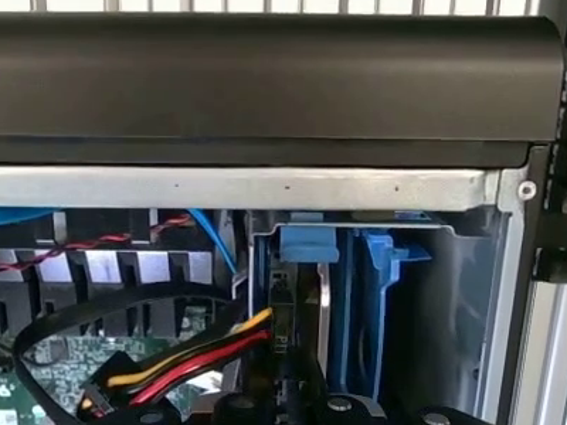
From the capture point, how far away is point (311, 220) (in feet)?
0.539

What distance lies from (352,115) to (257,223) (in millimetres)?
47

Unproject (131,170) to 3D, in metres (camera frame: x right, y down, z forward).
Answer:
(-0.039, -0.011, 0.140)

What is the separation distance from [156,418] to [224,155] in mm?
67

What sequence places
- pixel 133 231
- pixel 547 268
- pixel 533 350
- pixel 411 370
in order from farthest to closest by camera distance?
pixel 533 350 > pixel 547 268 > pixel 411 370 > pixel 133 231

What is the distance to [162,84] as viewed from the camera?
134 millimetres

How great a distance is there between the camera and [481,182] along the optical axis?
0.148 meters

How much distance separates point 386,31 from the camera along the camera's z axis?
5.52 inches

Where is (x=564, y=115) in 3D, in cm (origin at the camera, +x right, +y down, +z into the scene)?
(14.2, -4.9, 29.3)

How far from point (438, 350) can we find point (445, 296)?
0.021m

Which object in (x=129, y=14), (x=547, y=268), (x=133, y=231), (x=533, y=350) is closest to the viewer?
(x=129, y=14)

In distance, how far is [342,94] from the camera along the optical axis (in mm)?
138

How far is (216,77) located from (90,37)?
0.108 feet

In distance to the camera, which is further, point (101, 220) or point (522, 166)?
point (101, 220)

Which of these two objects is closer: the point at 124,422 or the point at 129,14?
the point at 124,422

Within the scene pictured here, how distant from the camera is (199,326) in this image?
23.8cm

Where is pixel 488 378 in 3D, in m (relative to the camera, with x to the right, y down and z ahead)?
(0.059, 0.048, 0.166)

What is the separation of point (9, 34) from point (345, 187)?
93 mm

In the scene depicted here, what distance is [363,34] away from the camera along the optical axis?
13.9 cm

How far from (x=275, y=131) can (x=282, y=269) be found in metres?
0.048

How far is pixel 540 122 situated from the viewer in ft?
0.470

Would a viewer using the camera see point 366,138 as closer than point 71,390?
Yes

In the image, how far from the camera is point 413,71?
0.139 m
